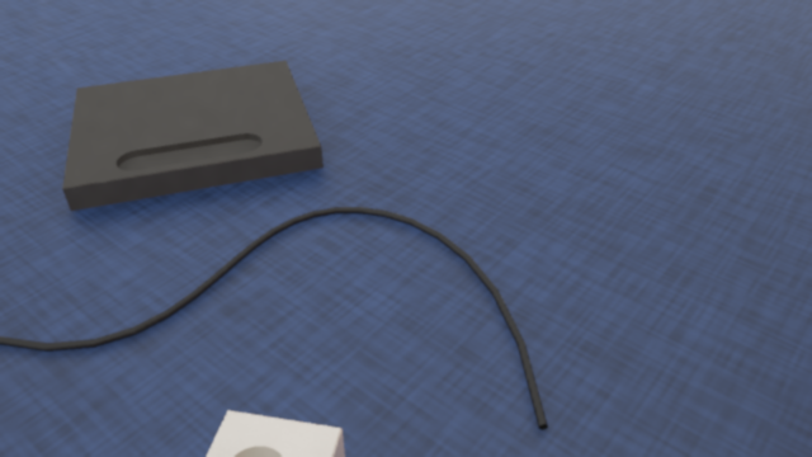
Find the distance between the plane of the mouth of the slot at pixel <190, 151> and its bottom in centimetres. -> 0.4
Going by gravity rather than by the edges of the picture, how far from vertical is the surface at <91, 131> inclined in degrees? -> 90
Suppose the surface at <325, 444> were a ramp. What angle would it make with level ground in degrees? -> 0
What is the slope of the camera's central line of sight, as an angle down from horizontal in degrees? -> 38
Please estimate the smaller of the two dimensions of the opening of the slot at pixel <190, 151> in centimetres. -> 2.0
